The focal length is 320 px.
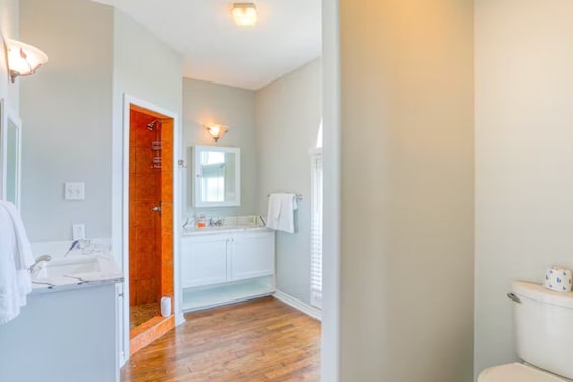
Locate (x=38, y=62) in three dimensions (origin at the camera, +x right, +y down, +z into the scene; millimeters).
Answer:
(-1394, -719, 1734)

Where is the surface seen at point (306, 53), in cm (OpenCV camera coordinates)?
(21, -142, 330)

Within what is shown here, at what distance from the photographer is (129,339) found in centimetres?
255

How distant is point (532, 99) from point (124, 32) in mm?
2844

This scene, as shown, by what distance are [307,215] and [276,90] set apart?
1.68 metres

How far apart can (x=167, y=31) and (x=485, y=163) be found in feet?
8.94

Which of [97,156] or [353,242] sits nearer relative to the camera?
[353,242]

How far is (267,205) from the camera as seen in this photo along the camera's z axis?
4.25 m

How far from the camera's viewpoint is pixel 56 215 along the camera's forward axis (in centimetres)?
215

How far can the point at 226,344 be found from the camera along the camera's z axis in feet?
9.07

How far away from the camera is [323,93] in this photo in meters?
1.48

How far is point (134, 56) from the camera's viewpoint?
103 inches

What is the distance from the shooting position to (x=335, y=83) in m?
1.42

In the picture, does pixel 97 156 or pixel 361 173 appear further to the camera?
pixel 97 156

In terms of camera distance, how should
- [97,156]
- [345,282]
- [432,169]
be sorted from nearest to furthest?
[345,282], [432,169], [97,156]

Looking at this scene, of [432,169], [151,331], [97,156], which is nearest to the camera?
[432,169]

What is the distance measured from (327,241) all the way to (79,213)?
1.85 meters

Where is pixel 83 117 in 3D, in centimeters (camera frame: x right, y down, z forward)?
(-148, -53, 226)

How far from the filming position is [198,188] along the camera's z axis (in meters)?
3.93

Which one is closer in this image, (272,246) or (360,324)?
(360,324)

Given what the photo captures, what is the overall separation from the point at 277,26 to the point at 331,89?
5.42 ft

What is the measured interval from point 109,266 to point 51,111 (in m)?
1.19

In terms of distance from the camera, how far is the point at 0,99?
4.69 feet
